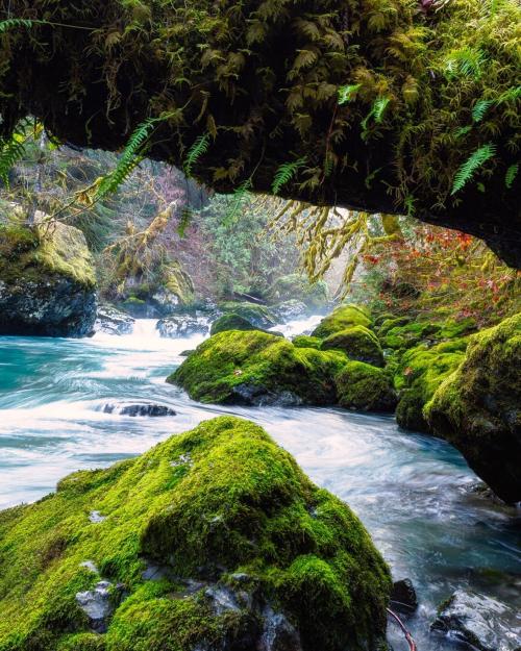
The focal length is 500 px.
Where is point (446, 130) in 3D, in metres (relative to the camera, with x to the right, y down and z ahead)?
(0.88, -0.93, 2.36)

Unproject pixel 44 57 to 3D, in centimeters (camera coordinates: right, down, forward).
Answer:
(-95, -118, 218)

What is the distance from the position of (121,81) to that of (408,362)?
27.6 ft

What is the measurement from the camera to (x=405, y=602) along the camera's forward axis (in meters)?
3.42

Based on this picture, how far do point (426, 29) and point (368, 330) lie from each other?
1005cm

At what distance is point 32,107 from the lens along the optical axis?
232cm

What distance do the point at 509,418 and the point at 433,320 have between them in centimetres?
919

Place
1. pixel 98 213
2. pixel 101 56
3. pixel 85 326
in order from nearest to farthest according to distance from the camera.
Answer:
1. pixel 101 56
2. pixel 85 326
3. pixel 98 213

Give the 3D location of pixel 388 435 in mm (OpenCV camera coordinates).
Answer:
(2128, 1841, 8258)

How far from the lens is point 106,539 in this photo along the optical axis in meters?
2.57

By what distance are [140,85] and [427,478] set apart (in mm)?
6002

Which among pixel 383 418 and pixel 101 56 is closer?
pixel 101 56

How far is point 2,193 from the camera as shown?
16.6 meters

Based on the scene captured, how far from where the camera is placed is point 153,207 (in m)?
30.8

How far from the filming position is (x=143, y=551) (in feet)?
7.84

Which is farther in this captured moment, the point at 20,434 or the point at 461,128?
the point at 20,434

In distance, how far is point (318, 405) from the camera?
9.91 meters

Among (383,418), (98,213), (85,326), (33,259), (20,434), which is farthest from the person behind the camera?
(98,213)

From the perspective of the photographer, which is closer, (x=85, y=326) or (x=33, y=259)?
(x=33, y=259)

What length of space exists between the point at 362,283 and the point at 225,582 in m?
13.3

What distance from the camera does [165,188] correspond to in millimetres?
28047

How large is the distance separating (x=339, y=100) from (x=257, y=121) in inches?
15.0

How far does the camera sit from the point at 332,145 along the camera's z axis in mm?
2355
